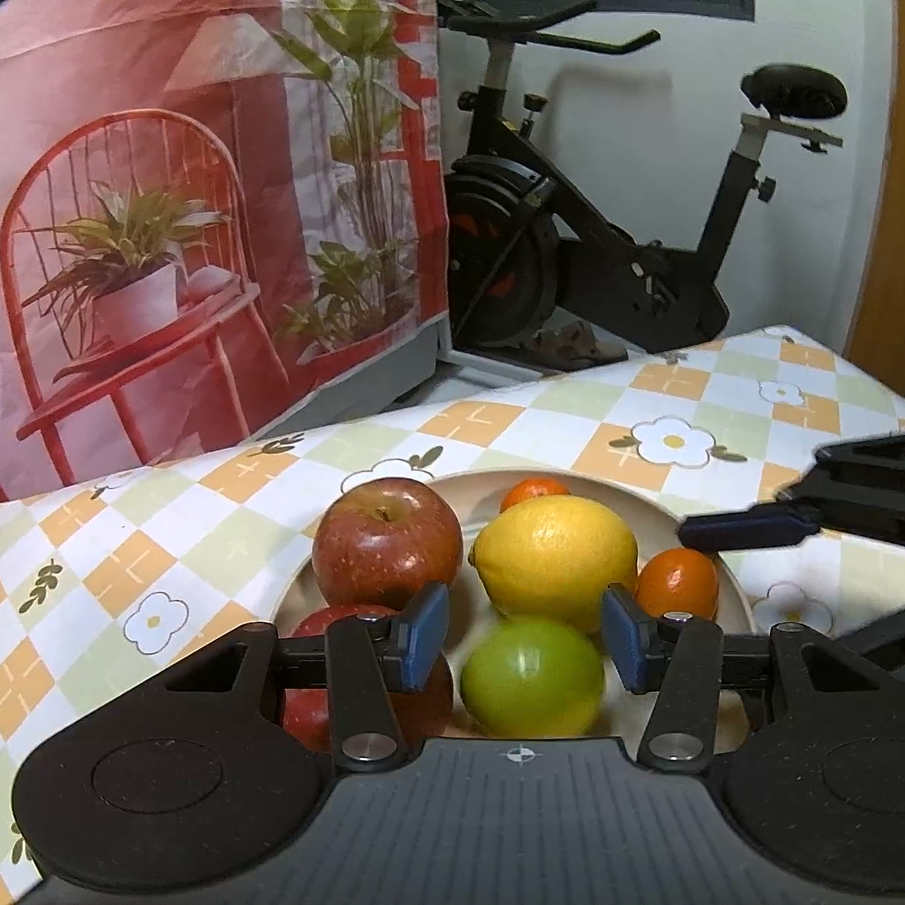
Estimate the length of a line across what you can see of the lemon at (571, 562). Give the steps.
Actual span ≈ 6.3 cm
Endpoints: (475, 541), (636, 577)
Span in pixels = √((636 - 475)² + (577 - 541)²) = 165 px
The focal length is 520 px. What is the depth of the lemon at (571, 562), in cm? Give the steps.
Depth = focal length · actual span / span in pixels = 520 · 6.3 / 165 = 19.9 cm
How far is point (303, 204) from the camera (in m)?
0.76
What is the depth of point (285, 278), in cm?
78.4
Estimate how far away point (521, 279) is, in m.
1.18
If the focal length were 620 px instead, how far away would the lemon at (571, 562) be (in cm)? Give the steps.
Depth = focal length · actual span / span in pixels = 620 · 6.3 / 165 = 23.7 cm
